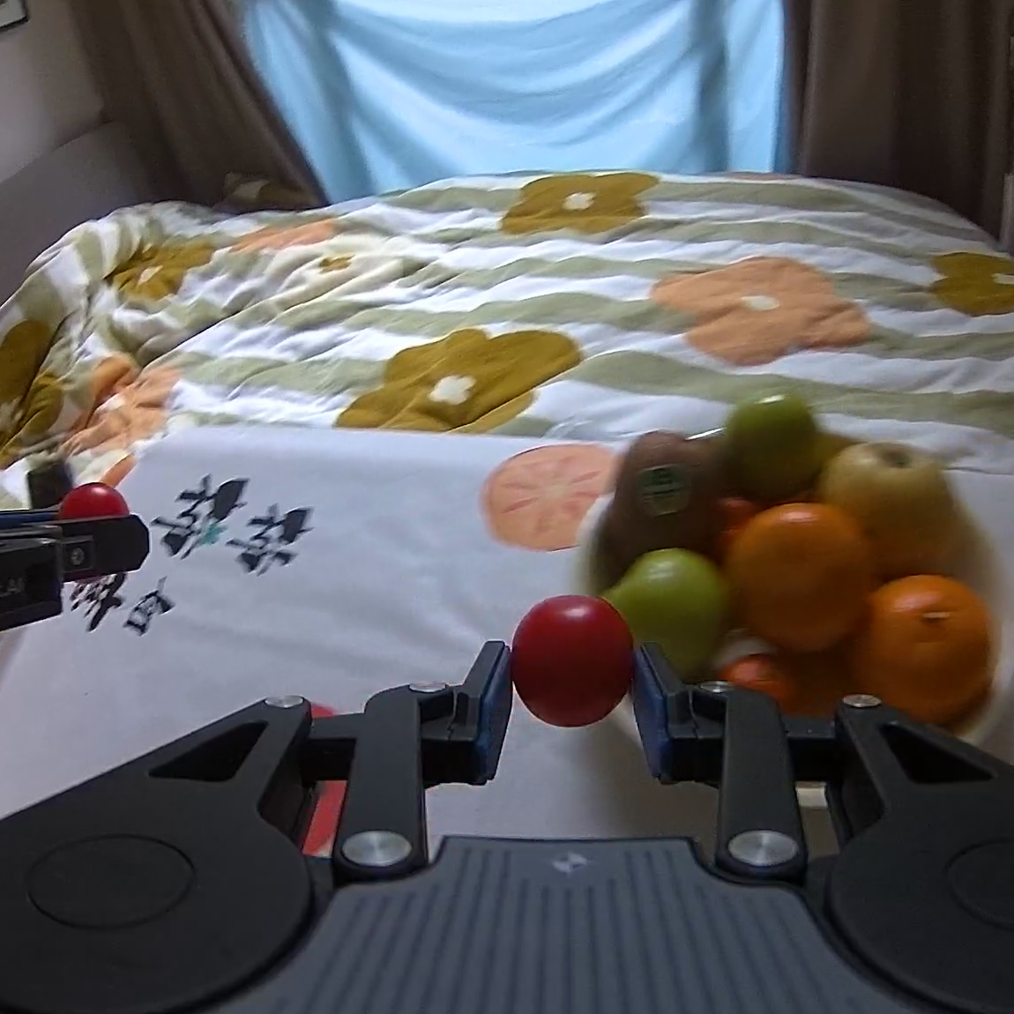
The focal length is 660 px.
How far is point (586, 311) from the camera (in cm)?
84.2
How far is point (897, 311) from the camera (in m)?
0.794
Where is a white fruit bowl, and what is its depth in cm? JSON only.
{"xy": [981, 570], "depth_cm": 26.0}
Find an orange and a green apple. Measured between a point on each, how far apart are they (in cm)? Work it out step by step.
Orange: pixel (801, 575), depth ≈ 23.3 cm
Green apple: pixel (673, 599), depth ≈ 24.5 cm
Gap across the image ≈ 4.8 cm
Depth gap = 24.5 - 23.3 = 1.2 cm
Distance = √(gap across the image² + depth gap²) = √(4.8² + 1.2²) = 4.9 cm
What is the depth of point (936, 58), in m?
0.972
